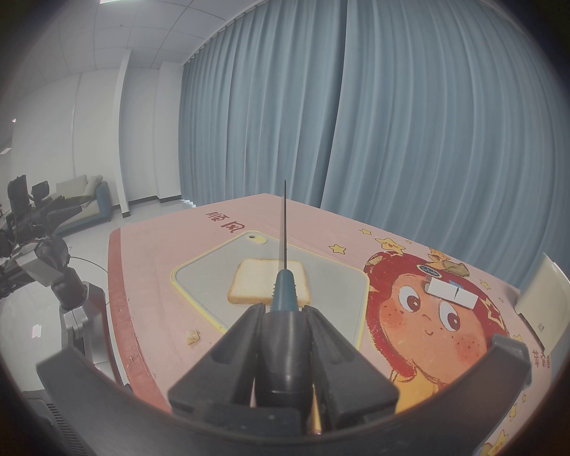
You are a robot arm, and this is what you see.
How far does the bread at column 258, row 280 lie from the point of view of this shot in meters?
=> 0.188 m
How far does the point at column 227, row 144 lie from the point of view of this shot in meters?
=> 1.516 m
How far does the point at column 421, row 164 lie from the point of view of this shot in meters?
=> 0.628 m
